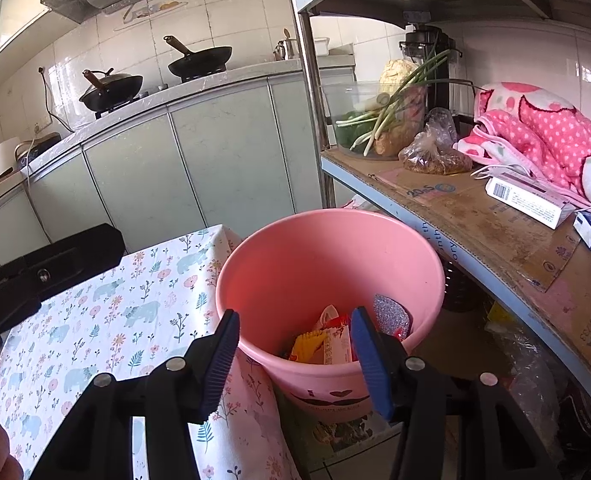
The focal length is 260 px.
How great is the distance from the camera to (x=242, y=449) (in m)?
0.14

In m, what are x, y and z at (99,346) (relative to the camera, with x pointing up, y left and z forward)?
(-0.133, 0.248, 0.244)

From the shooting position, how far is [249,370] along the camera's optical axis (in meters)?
0.24

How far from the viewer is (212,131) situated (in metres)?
0.91

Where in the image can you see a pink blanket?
(551, 135)

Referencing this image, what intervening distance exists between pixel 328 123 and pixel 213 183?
60.0cm

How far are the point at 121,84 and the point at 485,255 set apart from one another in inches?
52.09

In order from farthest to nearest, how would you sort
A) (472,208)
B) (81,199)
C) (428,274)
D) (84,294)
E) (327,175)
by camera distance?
(81,199) → (327,175) → (84,294) → (472,208) → (428,274)

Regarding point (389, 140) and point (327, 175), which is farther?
point (327, 175)

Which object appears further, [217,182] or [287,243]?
[217,182]

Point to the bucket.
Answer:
[301, 270]

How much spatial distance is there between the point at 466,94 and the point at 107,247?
2.440 feet

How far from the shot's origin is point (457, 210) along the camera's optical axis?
284 mm

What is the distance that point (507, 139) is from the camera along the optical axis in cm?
32.3

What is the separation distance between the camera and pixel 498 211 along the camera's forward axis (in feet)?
0.86

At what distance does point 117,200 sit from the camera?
2.921 feet

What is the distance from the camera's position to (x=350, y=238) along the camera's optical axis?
341mm

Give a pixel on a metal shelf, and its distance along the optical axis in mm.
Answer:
(483, 273), 234 mm

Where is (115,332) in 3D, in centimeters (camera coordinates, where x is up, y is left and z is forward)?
(-11.7, 23.1, 26.3)

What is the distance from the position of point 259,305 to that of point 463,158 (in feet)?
1.33
